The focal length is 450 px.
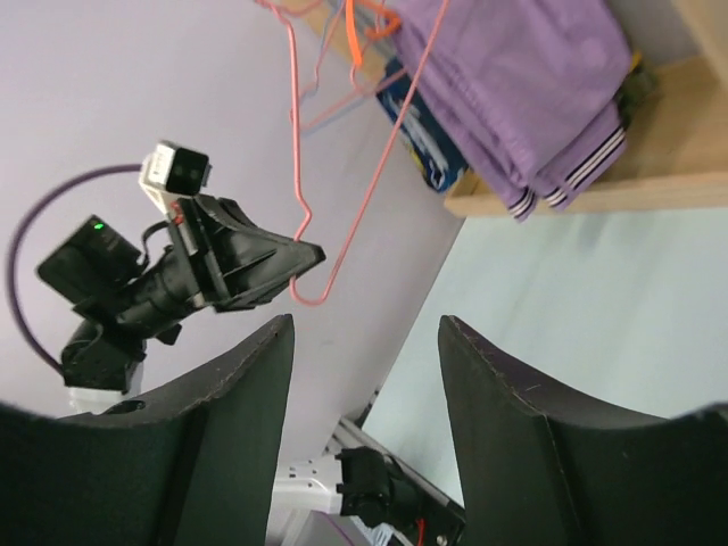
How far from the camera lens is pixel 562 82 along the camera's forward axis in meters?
0.512

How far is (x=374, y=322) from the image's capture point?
0.969 meters

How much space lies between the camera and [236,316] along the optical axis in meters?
0.830

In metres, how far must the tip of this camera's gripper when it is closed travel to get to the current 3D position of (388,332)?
0.843

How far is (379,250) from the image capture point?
0.965 meters

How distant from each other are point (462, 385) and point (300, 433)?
862 millimetres

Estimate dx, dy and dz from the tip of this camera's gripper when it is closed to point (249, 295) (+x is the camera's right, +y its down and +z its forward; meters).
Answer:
(-0.096, -0.001, 0.212)

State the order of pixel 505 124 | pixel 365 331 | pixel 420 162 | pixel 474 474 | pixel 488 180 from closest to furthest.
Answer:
pixel 474 474, pixel 505 124, pixel 488 180, pixel 420 162, pixel 365 331

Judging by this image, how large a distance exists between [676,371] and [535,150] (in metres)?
0.287

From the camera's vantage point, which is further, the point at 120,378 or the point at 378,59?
the point at 378,59

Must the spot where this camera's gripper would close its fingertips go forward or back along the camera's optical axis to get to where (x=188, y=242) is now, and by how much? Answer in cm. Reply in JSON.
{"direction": "forward", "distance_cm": 20.8}

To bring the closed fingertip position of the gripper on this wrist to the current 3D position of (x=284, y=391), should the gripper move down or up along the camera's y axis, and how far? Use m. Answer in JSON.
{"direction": "down", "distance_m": 0.019}

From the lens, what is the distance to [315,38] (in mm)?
867

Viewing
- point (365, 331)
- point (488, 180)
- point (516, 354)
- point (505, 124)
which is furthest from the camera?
point (365, 331)

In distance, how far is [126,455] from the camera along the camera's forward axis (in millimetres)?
50

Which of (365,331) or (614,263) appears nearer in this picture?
(614,263)

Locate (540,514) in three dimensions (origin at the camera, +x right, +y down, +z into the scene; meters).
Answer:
(0.027, 0.037, 0.068)

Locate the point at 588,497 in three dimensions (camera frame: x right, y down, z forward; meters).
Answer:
(0.028, 0.028, 0.056)

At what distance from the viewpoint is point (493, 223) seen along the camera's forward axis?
88.0 cm

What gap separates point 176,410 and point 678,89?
841mm

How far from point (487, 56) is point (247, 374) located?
1.594 feet

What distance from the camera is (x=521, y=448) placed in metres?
0.071

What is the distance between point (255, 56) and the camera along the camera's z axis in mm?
817

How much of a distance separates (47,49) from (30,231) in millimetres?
280

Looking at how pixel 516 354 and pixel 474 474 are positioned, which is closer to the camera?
pixel 474 474

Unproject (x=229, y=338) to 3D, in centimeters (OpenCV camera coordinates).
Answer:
(-26.0, 11.6, 82.5)

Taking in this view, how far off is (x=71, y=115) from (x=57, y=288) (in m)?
0.451
